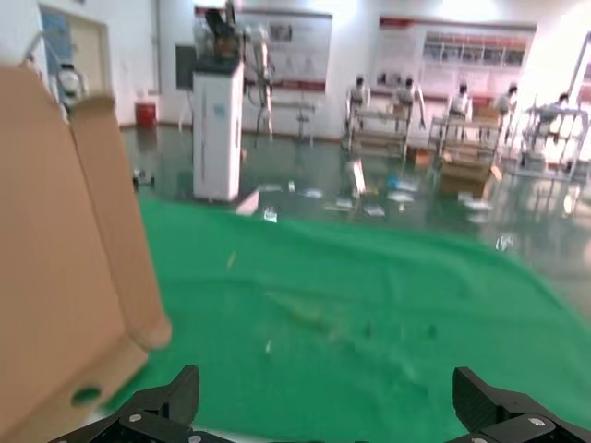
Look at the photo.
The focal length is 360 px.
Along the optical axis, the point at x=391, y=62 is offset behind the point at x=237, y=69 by 4.03 m.
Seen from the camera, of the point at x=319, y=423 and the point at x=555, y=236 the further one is the point at x=555, y=236.
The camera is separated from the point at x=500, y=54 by 6.07 m.
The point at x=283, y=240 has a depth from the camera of 0.73 m.
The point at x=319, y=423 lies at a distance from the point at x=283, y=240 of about 0.43 m.
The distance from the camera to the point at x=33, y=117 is 0.30 m.
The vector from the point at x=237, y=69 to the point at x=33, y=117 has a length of 2.28 m.
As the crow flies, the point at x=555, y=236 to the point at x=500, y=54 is 4.08 m.
